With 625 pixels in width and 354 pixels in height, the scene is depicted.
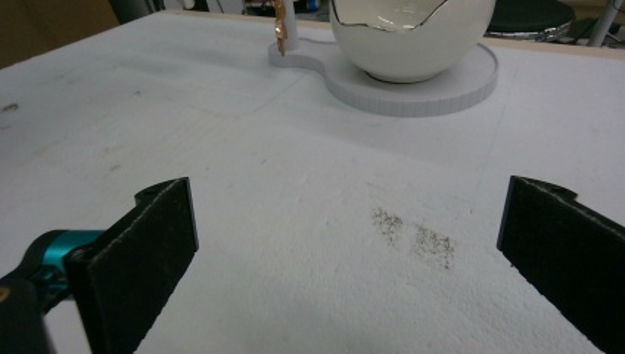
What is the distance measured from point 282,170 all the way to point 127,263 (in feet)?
0.591

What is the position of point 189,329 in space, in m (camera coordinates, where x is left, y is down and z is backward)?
(0.061, 0.075, -0.158)

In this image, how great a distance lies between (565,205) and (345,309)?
0.111m

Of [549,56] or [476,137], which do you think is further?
[549,56]

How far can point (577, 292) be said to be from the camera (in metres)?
0.071

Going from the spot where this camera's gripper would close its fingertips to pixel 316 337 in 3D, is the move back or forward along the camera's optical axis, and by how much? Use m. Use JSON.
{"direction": "forward", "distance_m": 0.037}

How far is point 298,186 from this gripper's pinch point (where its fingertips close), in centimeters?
11.5

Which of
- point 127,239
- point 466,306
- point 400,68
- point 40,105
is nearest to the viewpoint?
point 127,239

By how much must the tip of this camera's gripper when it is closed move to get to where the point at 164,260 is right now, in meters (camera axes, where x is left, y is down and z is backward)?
(0.043, 0.011, 0.038)

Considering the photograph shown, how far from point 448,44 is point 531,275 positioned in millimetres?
213

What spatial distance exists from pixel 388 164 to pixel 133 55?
436 millimetres

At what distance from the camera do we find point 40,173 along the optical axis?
0.271 meters

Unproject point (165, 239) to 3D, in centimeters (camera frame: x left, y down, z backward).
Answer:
(3.4, 1.5, -7.5)

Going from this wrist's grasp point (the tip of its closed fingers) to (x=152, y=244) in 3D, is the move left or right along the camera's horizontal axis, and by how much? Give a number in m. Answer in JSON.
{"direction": "left", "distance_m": 0.044}

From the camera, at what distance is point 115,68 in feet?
1.440

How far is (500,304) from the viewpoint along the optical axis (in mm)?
152

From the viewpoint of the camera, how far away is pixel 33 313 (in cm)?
5.1

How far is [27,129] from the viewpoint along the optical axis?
1.100 ft

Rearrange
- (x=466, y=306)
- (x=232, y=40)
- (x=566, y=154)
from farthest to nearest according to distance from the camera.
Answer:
(x=232, y=40)
(x=566, y=154)
(x=466, y=306)

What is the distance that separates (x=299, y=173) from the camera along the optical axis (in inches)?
9.28

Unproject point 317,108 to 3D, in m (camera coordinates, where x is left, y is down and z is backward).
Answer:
(-0.006, -0.065, -0.300)

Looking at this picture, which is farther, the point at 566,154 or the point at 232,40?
the point at 232,40

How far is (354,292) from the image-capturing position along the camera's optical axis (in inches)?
6.44

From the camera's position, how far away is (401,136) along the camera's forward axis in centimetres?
25.6

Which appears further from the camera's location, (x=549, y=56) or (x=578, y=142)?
(x=549, y=56)

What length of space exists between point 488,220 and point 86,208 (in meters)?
0.273

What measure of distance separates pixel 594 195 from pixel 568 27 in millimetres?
987
